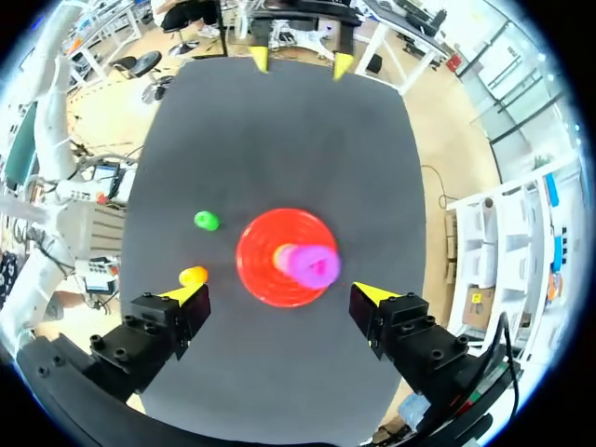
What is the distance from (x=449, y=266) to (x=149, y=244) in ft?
5.664

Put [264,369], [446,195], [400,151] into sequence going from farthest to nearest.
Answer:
[446,195], [400,151], [264,369]

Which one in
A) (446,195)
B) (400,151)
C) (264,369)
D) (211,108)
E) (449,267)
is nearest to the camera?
(264,369)

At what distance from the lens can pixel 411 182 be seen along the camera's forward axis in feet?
1.286

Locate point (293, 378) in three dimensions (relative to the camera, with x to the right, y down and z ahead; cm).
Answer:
(1.4, 32.4, 29.8)

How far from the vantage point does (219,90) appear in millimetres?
392

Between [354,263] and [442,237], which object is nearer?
[354,263]

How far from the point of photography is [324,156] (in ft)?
1.249

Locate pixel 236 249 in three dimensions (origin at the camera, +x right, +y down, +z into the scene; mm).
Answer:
(-89, 55, 337)

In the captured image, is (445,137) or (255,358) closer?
(255,358)

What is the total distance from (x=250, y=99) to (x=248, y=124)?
7.8 centimetres

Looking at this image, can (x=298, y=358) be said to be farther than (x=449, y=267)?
No

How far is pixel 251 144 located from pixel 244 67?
0.889 feet

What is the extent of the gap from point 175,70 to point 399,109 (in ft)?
6.336

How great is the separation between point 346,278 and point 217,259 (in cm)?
23.9

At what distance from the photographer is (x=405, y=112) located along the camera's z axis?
1.449 ft

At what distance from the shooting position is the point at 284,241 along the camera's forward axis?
1.062 feet

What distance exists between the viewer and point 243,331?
12.26 inches

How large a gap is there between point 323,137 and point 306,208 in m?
0.162

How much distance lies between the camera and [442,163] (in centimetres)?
123.5

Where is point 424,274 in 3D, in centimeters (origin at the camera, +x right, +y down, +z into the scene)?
(31.1, 12.8, 35.4)

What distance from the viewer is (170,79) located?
119.0cm

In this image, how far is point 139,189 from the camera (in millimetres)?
337
